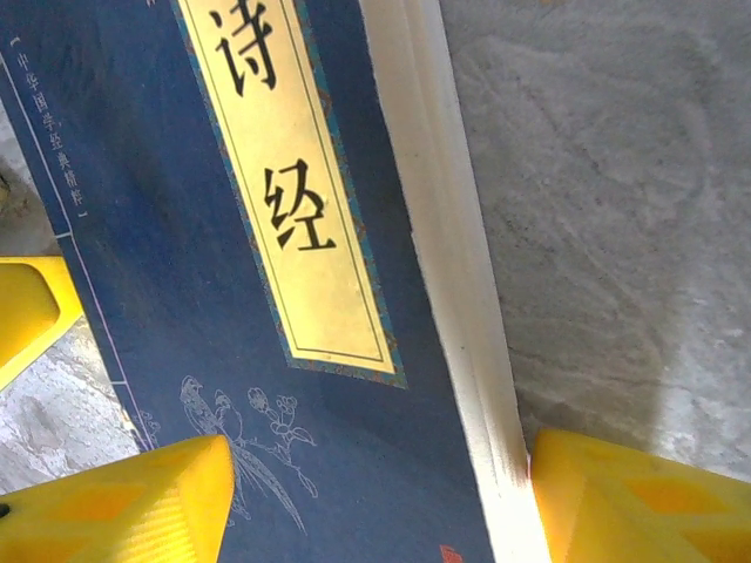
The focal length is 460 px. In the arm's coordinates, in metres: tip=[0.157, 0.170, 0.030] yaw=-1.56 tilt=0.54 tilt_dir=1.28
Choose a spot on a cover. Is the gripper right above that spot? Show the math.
Cover: at (177, 235)
Spot straight below the gripper: (387, 449)
Gap right in the picture ≈ -0.059 m
Gap up in the picture ≈ 0.041 m
Picture right, in the arm's axes = (cos(yaw), sin(yaw)) = (cos(-1.56), sin(-1.56)) = (0.011, -1.000)
Picture up, in the arm's axes = (-sin(yaw), cos(yaw)) = (1.000, 0.011)
Move = gap right × picture right + gap up × picture up = -0.059 × (0.011, -1.000) + 0.041 × (1.000, 0.011) = (0.040, 0.059) m
Goal = tip + move = (0.157, 0.170) + (0.040, 0.059) = (0.197, 0.229) m
Distance to move = √(0.040² + 0.059²) = 0.071 m
Lined up (within 0.02 m)? 0.071 ≥ 0.02, so no
